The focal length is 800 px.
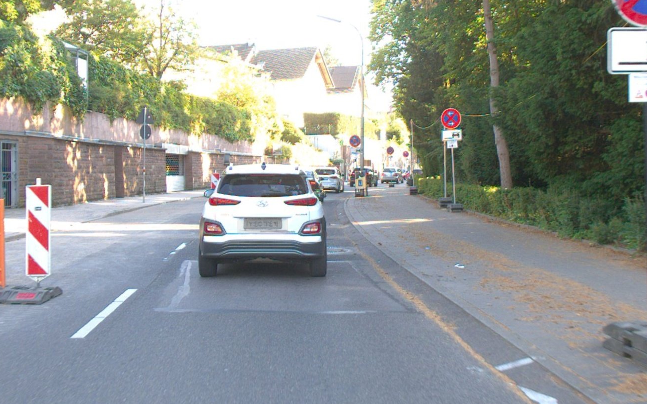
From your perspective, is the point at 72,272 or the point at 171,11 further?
the point at 171,11

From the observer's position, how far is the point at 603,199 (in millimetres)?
14293

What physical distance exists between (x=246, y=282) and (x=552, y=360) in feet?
17.5

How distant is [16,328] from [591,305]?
5.71m

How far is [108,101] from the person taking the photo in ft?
118

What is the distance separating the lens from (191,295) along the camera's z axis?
9.58m

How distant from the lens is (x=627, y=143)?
13954 mm

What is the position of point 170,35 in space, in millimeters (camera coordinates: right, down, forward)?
(-9443, -9777, 48719)

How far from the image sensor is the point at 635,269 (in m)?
10.7

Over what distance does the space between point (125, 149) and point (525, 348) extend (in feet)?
105

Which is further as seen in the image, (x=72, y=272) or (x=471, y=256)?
(x=471, y=256)

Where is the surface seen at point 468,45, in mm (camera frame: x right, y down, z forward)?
(6120, -6264, 33710)

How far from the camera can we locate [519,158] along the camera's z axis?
2632cm

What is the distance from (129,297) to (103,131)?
1067 inches

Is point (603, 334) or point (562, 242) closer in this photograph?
point (603, 334)

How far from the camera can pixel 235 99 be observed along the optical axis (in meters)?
66.9

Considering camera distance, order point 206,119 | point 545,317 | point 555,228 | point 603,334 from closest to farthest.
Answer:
point 603,334, point 545,317, point 555,228, point 206,119

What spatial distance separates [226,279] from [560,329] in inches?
205

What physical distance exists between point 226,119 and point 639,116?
46.8 meters

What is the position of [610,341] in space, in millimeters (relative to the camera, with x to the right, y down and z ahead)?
(2325, 1073, 6649)

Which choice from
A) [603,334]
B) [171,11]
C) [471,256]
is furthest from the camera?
[171,11]

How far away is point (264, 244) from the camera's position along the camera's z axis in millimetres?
10448

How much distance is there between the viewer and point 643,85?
13147 millimetres
